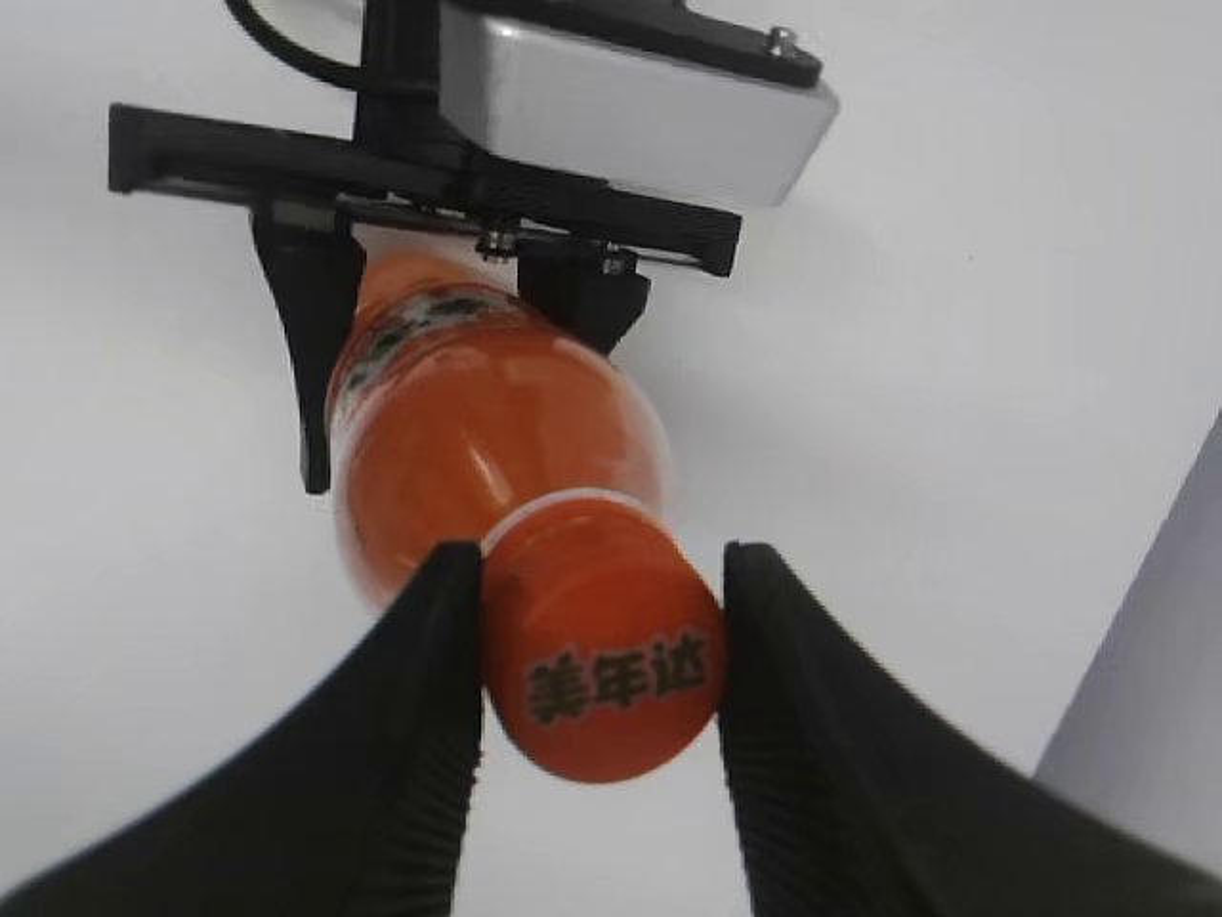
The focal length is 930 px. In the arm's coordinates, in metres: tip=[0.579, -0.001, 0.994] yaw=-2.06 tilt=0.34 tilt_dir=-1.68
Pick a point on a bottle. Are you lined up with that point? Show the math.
Bottle: pixel (480, 423)
Going straight down, the gripper lands at: (606, 619)
Error right in the image ≈ -0.008 m
Error up in the image ≈ 0.016 m
Image right, in the arm's axes = (cos(yaw), sin(yaw)) = (cos(-2.06), sin(-2.06)) = (-0.470, -0.883)
Image up, in the arm's axes = (-sin(yaw), cos(yaw)) = (0.883, -0.470)
Move = error right × image right + error up × image up = -0.008 × (-0.470, -0.883) + 0.016 × (0.883, -0.470) = (0.018, 0.000) m
Target = tip + move = (0.579, -0.001) + (0.018, 0.000) = (0.597, -0.001) m
Distance to move = √(0.018² + 0.000²) = 0.018 m
Lined up (within 0.02 m)? 0.018 < 0.02, so yes
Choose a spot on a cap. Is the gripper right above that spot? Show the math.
Cap: pixel (602, 660)
Going straight down, the gripper lands at: (606, 619)
Error right in the image ≈ -0.005 m
Error up in the image ≈ 0.002 m
Image right, in the arm's axes = (cos(yaw), sin(yaw)) = (cos(-2.06), sin(-2.06)) = (-0.470, -0.883)
Image up, in the arm's axes = (-sin(yaw), cos(yaw)) = (0.883, -0.470)
Move = error right × image right + error up × image up = -0.005 × (-0.470, -0.883) + 0.002 × (0.883, -0.470) = (0.004, 0.003) m
Target = tip + move = (0.579, -0.001) + (0.004, 0.003) = (0.583, 0.002) m
Distance to move = √(0.004² + 0.003²) = 0.005 m
Lined up (within 0.02 m)? 0.005 < 0.02, so yes
